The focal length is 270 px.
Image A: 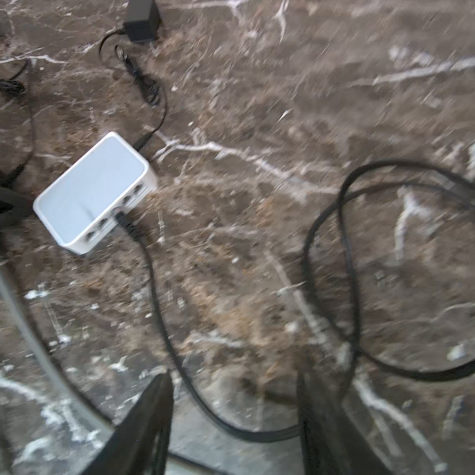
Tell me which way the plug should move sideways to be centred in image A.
Right.
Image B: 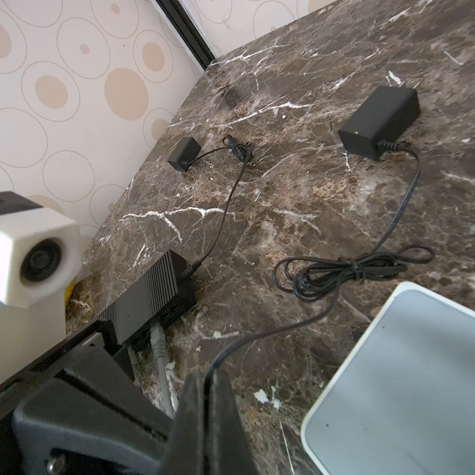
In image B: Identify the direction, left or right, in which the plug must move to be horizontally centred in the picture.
Left.
